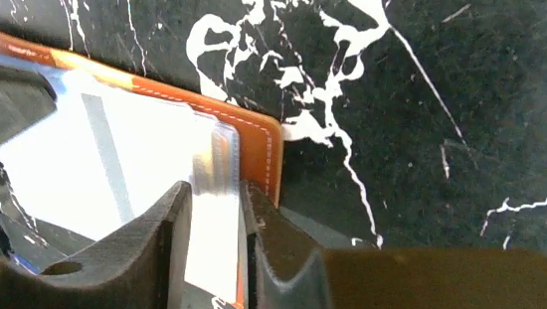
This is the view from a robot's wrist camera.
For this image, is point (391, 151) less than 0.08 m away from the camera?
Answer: No
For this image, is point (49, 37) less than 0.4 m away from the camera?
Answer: Yes
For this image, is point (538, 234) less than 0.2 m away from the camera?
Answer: Yes
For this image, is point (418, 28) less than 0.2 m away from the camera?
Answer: Yes
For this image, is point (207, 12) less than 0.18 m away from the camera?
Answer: Yes
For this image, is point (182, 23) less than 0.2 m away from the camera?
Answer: Yes
